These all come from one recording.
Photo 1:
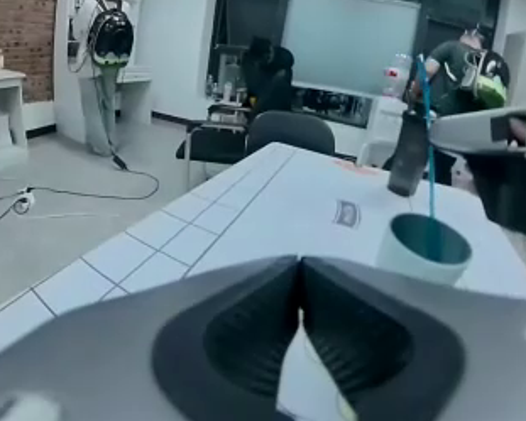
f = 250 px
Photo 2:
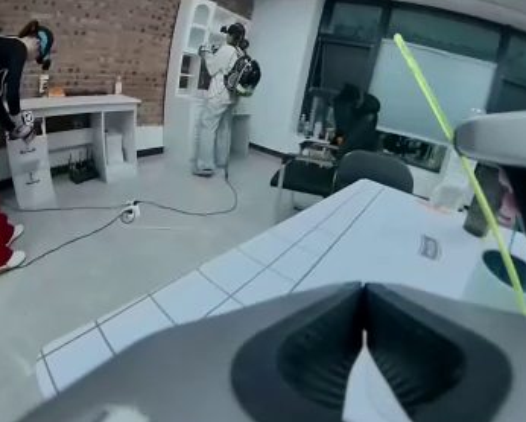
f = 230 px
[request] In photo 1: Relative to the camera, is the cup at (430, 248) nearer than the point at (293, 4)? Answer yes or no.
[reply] Yes
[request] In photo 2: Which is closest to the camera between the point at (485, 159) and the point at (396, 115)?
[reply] point at (485, 159)
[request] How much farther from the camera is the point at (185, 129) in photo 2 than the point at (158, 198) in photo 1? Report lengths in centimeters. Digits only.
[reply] 86
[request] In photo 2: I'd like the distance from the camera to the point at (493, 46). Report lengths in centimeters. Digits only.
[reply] 132
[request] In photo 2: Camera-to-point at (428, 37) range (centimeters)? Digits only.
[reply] 181
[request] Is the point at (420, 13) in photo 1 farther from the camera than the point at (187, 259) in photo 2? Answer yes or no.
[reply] Yes
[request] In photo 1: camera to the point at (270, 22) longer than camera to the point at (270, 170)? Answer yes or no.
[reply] Yes
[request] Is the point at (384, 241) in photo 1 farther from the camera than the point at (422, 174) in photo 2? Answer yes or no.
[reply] No
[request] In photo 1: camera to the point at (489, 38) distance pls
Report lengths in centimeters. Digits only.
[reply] 177
